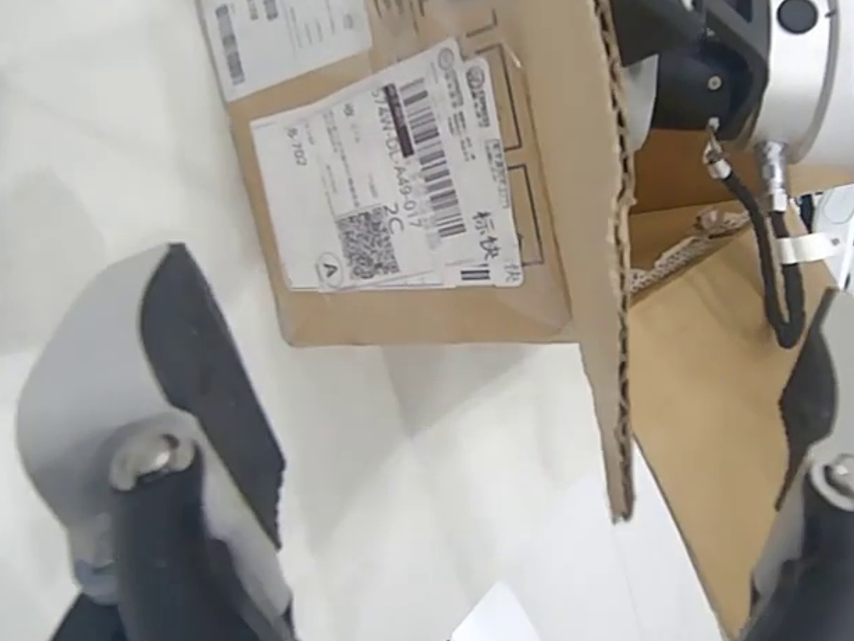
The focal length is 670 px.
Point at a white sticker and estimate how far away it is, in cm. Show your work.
Location: (388, 178)
Edge pixels: (365, 79), (410, 285)
Span in pixels = sqrt((410 - 365)**2 + (285 - 79)**2) = 211 px
Real span ~ 7.6 cm
Distance from the camera = focal length * real span / span in pixels = 670 * 7.6 / 211 = 24.1 cm
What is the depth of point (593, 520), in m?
1.67
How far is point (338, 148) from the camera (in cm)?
25.1
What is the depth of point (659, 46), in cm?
17.9
